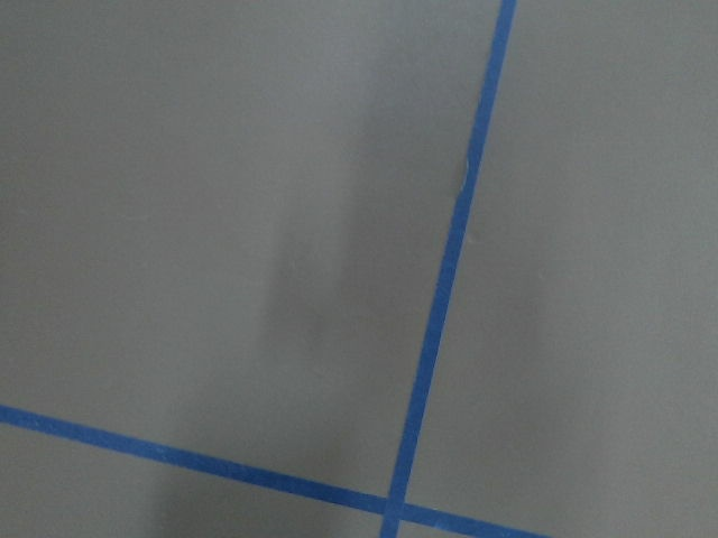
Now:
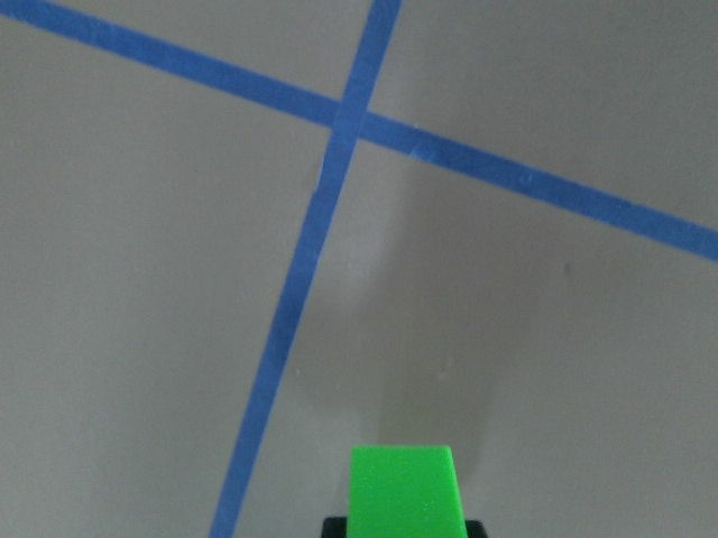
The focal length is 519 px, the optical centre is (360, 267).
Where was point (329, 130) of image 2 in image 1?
[381, 517]
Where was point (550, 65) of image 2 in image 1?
[509, 465]
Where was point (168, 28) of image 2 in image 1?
[277, 463]
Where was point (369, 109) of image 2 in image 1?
[406, 501]
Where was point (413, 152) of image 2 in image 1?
[436, 525]
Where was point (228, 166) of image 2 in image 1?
out of view
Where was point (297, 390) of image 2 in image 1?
out of view
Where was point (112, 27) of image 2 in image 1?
[240, 465]
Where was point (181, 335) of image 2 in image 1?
out of view
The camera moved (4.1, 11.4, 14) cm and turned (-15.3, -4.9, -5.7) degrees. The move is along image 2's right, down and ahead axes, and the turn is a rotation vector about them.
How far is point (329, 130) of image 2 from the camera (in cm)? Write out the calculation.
Same point in image 1: (381, 517)
Lens distortion: small
Without the rotation = (381, 517) rotated by (15.3, 4.9, 5.7) degrees = (406, 366)
Shift in y = 366 - 130 = 236 px
Pixels from centre = 366 - 267 = 99 px
Depth = (focal length * move down - pixels from centre * move ahead) / shift = (519 * 11.4 - 99 * 14) / 236 = (5916.6 - 1386) / 236 = 4530.6 / 236 = 19.2 cm
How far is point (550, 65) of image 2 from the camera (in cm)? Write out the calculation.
Same point in image 1: (509, 465)
Lens distortion: small
Without the rotation = (509, 465) rotated by (15.3, 4.9, 5.7) degrees = (534, 336)
Shift in y = 336 - 65 = 271 px
Pixels from centre = 336 - 267 = 69 px
Depth = (focal length * move down - pixels from centre * move ahead) / shift = (519 * 11.4 - 69 * 14) / 271 = (5916.6 - 966) / 271 = 4950.6 / 271 = 18.3 cm
